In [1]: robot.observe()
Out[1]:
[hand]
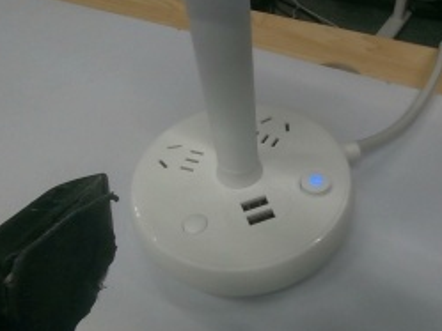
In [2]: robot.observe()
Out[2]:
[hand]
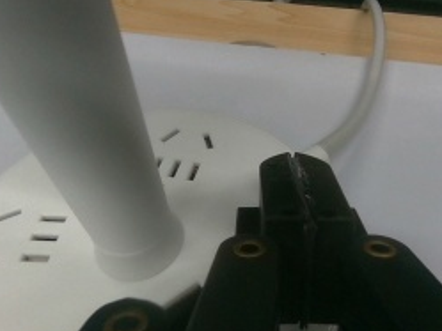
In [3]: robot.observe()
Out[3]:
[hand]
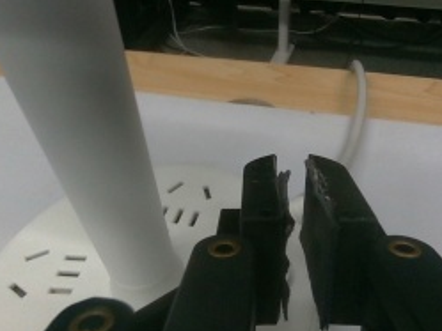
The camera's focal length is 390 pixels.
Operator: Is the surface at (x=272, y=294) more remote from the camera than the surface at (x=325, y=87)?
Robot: nope
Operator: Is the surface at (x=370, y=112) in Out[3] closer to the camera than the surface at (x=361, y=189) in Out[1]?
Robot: nope
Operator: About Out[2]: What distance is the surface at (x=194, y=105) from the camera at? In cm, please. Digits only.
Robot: 19.7
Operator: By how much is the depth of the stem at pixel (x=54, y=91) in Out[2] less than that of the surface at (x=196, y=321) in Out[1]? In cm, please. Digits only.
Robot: 12.1
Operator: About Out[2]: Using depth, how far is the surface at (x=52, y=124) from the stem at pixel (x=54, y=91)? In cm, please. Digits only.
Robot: 0.7
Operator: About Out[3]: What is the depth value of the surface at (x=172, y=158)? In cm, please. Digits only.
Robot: 22.5
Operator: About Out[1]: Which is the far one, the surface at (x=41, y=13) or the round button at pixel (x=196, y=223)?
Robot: surface at (x=41, y=13)
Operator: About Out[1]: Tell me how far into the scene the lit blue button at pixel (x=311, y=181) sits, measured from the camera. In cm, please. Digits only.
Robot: 19.2
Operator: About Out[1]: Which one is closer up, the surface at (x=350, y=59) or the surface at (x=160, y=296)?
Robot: surface at (x=160, y=296)
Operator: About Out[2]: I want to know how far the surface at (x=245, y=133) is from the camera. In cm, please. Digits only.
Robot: 13.6
